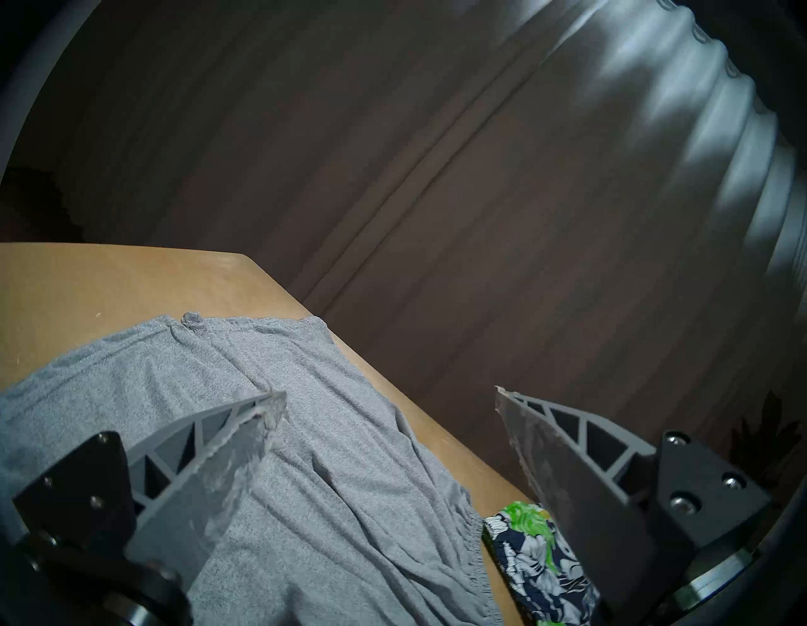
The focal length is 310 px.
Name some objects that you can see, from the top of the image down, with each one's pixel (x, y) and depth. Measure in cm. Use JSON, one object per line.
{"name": "brown curtain", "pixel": [587, 205], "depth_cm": 97.9}
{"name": "gray cloth garment", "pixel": [349, 518], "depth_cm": 23.0}
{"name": "floral patterned folded cloth", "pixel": [547, 581], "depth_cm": 32.0}

